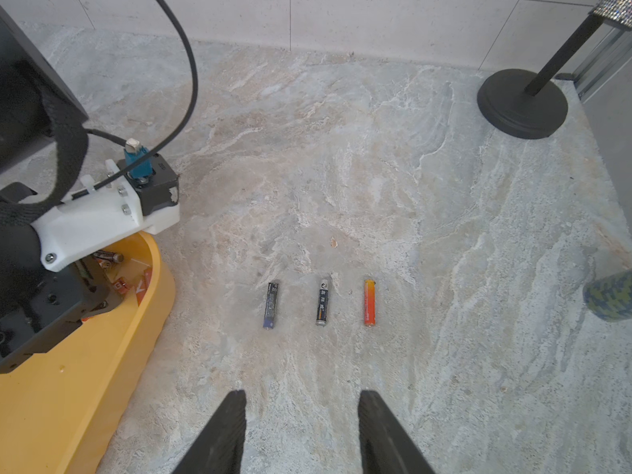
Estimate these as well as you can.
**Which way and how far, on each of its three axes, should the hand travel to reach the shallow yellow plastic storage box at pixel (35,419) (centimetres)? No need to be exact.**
To get to the shallow yellow plastic storage box: 23 cm to the left, 14 cm down and 8 cm forward.

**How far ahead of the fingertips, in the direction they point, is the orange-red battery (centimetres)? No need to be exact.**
About 15 cm.

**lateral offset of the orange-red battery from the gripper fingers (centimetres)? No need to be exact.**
My estimate is 7 cm to the right.

